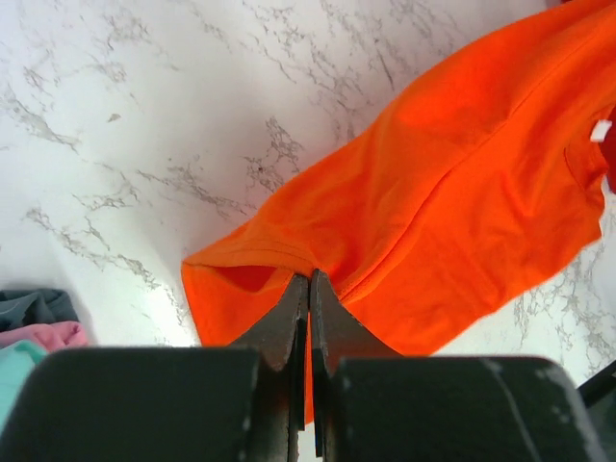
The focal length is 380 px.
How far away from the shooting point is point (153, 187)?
1.195 ft

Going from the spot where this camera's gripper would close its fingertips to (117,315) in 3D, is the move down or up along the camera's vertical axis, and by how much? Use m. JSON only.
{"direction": "down", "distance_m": 0.060}

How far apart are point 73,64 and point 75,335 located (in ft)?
0.803

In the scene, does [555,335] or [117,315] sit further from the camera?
[555,335]

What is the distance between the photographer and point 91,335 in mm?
348

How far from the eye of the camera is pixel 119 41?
35.6 centimetres

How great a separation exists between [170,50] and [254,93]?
0.090 m

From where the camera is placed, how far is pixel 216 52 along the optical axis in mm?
382

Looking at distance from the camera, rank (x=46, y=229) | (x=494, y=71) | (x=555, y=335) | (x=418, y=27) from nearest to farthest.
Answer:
(x=494, y=71), (x=46, y=229), (x=418, y=27), (x=555, y=335)

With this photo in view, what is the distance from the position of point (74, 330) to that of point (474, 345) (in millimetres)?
440

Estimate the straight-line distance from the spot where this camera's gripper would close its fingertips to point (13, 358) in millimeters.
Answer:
230

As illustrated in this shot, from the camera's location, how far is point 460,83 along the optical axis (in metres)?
0.310

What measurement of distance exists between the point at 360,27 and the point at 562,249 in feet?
1.125

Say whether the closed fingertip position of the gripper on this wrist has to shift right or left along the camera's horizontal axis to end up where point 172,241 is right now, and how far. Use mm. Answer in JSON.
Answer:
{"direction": "left", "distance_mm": 136}

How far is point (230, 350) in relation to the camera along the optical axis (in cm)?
3.4

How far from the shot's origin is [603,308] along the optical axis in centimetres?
53.8

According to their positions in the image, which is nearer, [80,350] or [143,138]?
[80,350]

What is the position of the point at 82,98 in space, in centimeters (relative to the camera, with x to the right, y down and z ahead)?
(-21.5, -12.4, 34.7)

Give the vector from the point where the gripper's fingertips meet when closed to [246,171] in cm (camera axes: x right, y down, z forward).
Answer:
(-6.7, -8.1, 24.2)

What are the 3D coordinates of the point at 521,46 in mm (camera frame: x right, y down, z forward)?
(179, -160, 321)

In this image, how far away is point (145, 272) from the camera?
0.362 metres

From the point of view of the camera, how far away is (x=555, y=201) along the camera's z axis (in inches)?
16.48

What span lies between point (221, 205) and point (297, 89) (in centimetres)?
15.0

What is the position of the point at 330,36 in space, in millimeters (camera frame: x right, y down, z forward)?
(19, -219, 419)

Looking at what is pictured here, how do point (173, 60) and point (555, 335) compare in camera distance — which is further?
point (555, 335)

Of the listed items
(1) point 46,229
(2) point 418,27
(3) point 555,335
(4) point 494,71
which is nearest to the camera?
(4) point 494,71

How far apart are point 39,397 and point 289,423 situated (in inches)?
1.48
